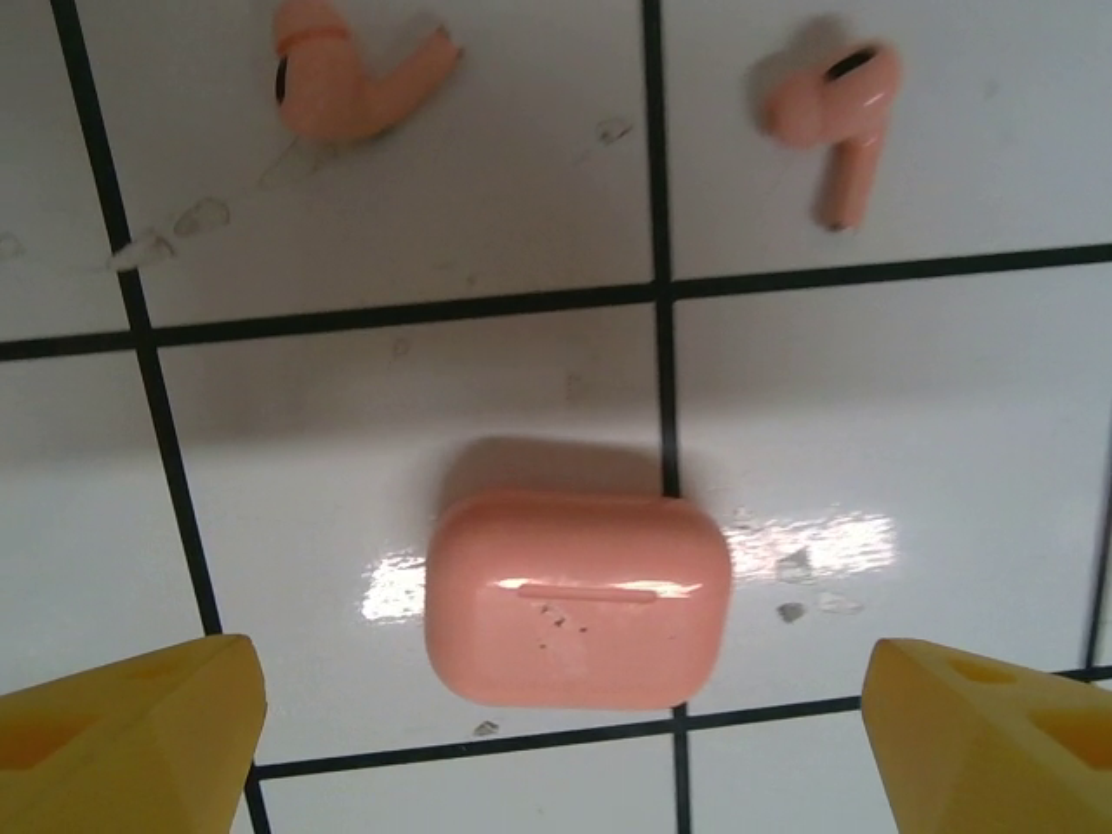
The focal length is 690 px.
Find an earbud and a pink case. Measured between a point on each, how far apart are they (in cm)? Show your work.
Earbud: at (840, 99), depth ~ 11.8 cm
Pink case: at (569, 600), depth ~ 12.7 cm
Difference across the image ~ 10.0 cm
Depth difference = 12.7 - 11.8 = 0.9 cm
Distance = sqrt(difference across the image**2 + depth difference**2) = sqrt(10.0**2 + 0.9**2) = 10.0 cm
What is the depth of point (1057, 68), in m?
0.128
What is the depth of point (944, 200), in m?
0.133
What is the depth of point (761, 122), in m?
0.126
